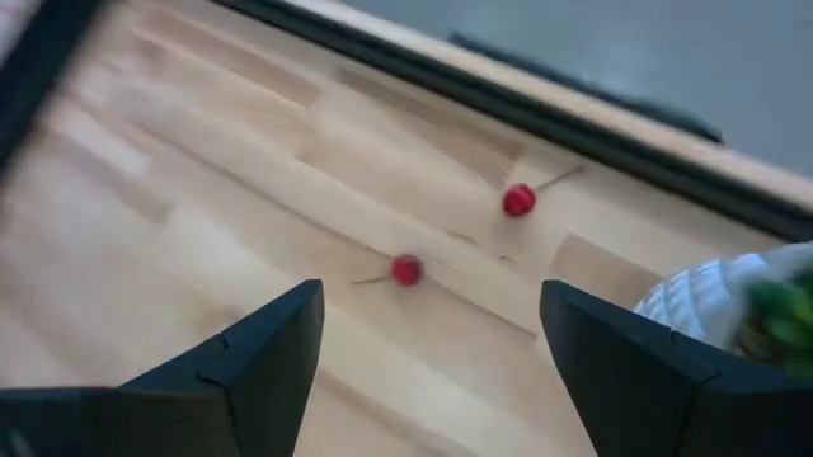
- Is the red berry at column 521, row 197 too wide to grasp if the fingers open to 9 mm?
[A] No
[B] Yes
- B
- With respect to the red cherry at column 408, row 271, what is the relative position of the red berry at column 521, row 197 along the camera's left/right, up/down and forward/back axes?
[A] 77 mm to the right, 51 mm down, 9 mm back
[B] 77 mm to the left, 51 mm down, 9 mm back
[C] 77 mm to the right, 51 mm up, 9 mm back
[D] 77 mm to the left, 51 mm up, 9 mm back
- C
